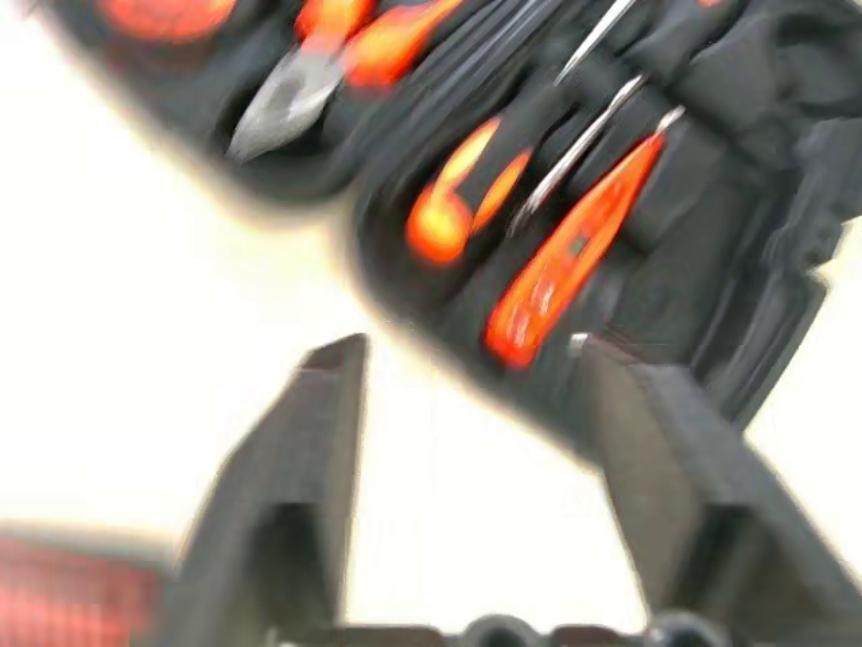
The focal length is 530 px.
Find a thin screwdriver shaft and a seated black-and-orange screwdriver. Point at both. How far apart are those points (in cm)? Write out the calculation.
Thin screwdriver shaft: pixel (587, 138), depth ≈ 19.2 cm
Seated black-and-orange screwdriver: pixel (548, 283), depth ≈ 16.9 cm
Offset in the image plane ≈ 5.9 cm
Depth offset = 19.2 − 16.9 = 2.3 cm
Distance = √(offset in the image plane² + depth offset²) = √(5.9² + 2.3²) = 6.3 cm
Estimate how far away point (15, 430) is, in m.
0.142
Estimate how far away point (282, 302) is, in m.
0.160
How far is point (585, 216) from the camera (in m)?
0.179
